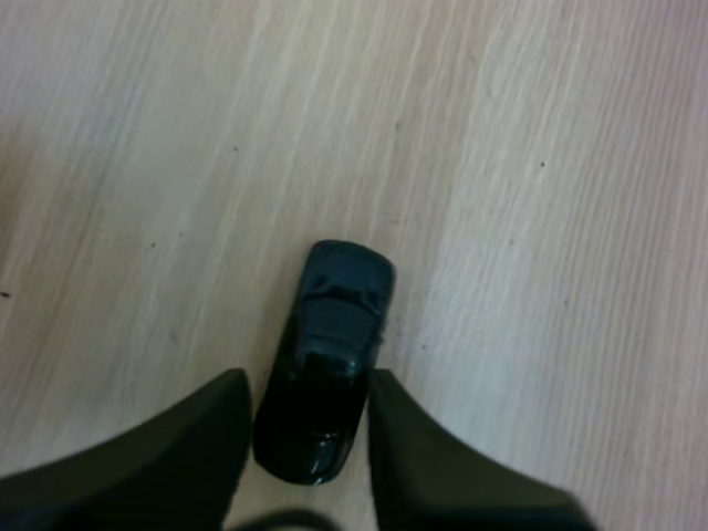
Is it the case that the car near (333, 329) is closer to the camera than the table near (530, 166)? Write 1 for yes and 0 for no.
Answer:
1
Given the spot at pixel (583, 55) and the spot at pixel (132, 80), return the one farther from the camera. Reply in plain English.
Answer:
Looks like the spot at pixel (583, 55).
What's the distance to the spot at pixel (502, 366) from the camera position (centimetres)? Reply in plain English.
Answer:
14.0 cm, roughly.
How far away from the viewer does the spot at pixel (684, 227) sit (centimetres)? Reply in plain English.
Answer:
The depth is 15.3 cm.
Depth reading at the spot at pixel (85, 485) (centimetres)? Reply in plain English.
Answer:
About 5.6 cm.
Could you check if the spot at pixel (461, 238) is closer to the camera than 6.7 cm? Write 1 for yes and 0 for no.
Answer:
0
